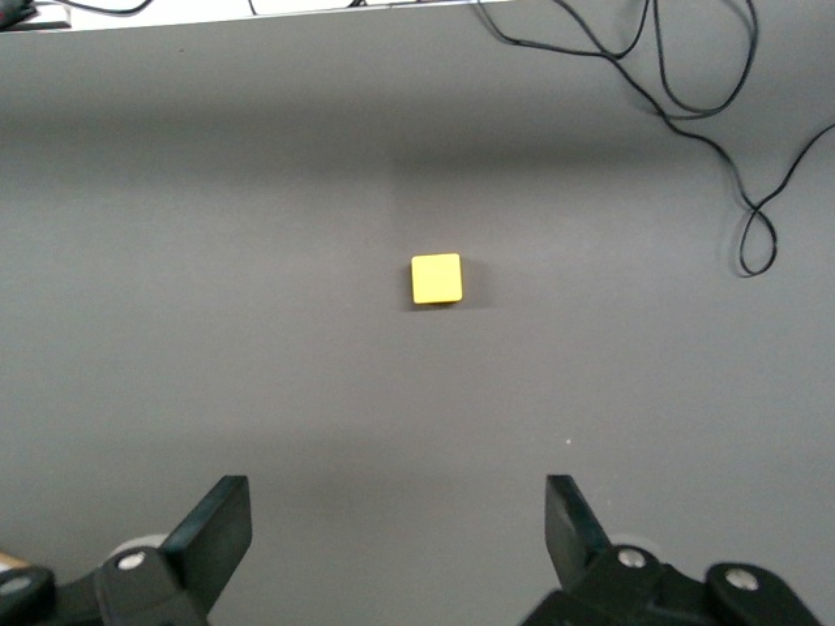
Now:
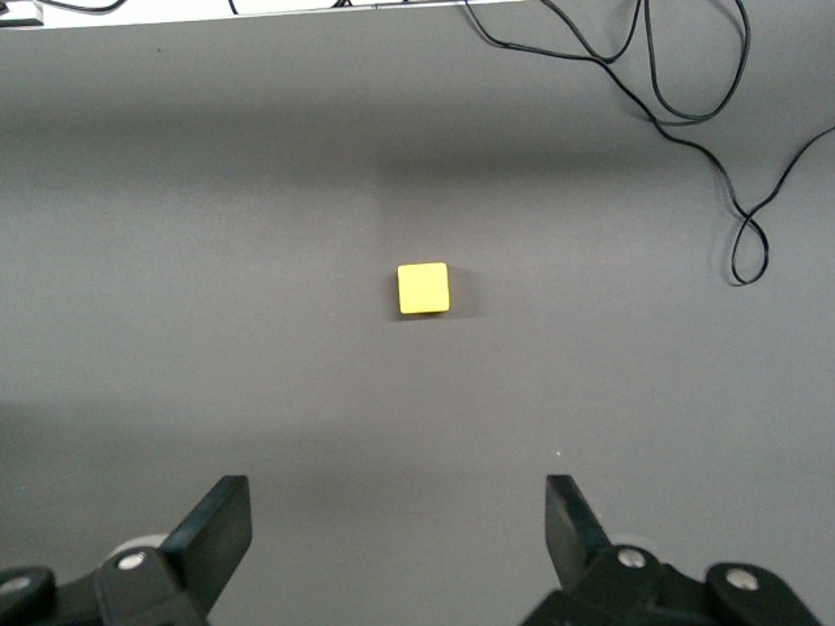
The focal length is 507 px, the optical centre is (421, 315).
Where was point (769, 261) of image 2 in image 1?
[777, 252]
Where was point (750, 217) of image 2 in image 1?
[759, 209]
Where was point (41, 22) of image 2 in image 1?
[68, 25]
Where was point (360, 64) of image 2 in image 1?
[375, 62]
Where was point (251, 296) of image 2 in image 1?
[268, 288]
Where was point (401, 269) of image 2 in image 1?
[415, 260]
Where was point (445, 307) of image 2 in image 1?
[458, 297]
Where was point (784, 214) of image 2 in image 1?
[793, 206]
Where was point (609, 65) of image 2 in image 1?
[619, 61]
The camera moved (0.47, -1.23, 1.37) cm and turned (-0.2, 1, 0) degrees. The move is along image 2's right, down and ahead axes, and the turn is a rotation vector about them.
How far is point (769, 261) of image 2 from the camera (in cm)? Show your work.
In image 1: (777, 252)
Lens distortion: small
With the camera's turn undone = (777, 252) rotated by (0.2, -1, 0) degrees = (764, 251)
Disparity in y = 251 - 261 = -10 px
Pixels from centre = 251 - 315 = -64 px
Depth = (focal length * move down - pixels from centre * move ahead) / disparity = (507 * (-1.23) - (-64) * 1.37) / (-10) = (-623.61 - (-87.68)) / (-10) = -535.93 / (-10) = 53.6 cm
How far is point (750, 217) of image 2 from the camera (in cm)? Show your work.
In image 1: (759, 209)
Lens distortion: small
With the camera's turn undone = (759, 209) rotated by (0.2, -1, 0) degrees = (747, 208)
Disparity in y = 208 - 217 = -9 px, too small to triangulate
Depth ≈ 54.0 cm
